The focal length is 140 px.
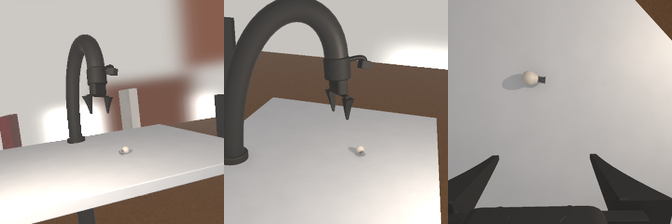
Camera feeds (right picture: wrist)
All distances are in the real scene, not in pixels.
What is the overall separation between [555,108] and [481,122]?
14.6 centimetres

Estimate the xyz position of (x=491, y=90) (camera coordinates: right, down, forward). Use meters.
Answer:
(-0.128, -0.041, 0.254)

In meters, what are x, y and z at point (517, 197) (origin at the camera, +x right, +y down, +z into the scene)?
(-0.094, 0.187, 0.302)

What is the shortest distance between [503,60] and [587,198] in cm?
35.3

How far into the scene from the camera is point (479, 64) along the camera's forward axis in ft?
0.80

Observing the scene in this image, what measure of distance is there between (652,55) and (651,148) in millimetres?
209

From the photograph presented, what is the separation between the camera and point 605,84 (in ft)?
0.95

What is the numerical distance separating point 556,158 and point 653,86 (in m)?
0.26

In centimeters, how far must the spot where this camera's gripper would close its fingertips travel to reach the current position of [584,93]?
18.1

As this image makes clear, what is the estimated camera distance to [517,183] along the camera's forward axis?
297 mm

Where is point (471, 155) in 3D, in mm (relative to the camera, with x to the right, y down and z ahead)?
(-175, 85, 270)

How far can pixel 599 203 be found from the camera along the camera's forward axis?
1.116 feet

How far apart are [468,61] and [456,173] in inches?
8.67

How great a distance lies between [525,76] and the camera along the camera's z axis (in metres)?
0.24

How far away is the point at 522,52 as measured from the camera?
0.825 feet

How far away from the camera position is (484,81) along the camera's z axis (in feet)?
0.82

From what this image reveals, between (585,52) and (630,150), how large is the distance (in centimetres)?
23.8

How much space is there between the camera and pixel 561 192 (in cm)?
31.8

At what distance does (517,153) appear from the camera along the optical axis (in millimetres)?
284
